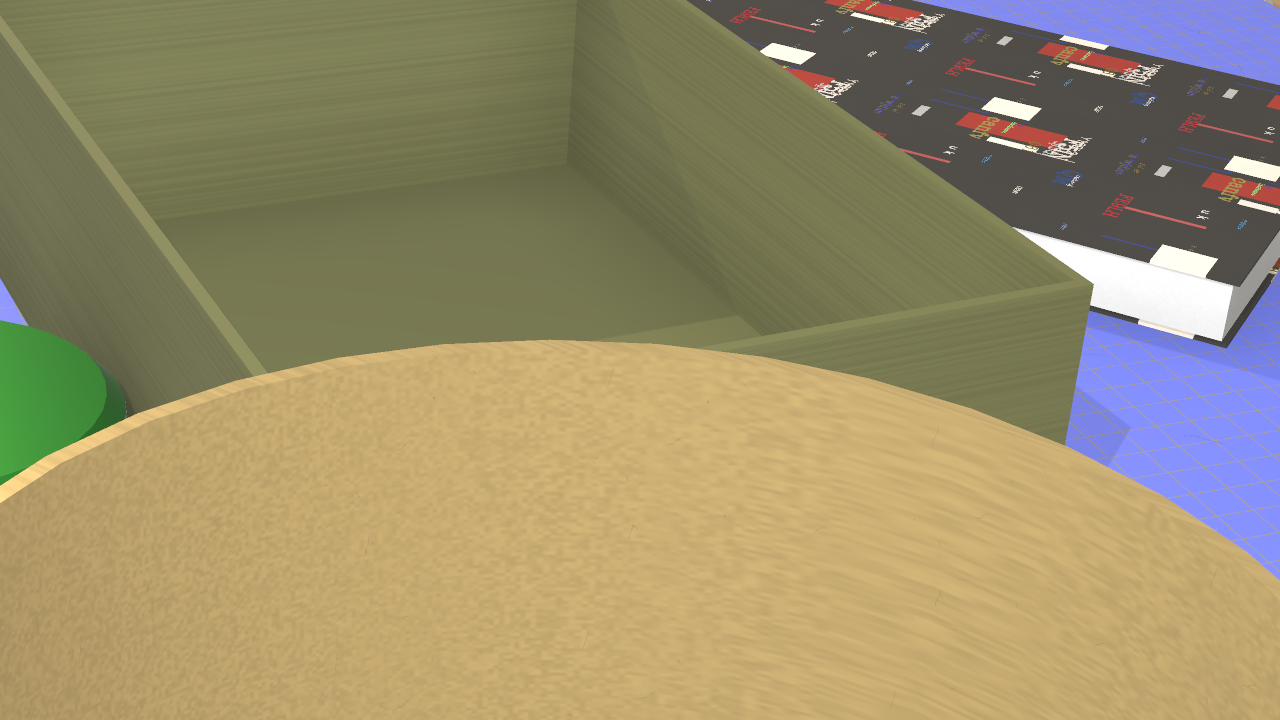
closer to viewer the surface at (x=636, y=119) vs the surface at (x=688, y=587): surface at (x=688, y=587)
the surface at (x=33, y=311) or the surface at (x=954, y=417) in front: surface at (x=954, y=417)
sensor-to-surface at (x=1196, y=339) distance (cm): 65.9
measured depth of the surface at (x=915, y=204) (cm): 55.9
